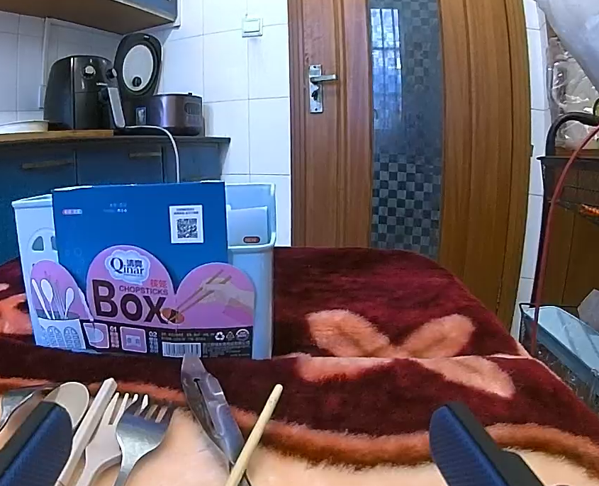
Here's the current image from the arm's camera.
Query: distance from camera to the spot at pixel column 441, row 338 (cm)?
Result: 33.3 centimeters.
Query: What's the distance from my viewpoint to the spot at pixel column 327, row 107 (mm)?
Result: 1511 millimeters.
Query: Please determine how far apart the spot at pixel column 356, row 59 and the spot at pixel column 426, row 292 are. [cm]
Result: 125.5 centimeters.
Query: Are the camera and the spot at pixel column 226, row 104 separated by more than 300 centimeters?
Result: No.
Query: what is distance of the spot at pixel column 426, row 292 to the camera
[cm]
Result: 41.0 centimeters.
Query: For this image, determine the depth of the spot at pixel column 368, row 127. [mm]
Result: 1488 millimeters.
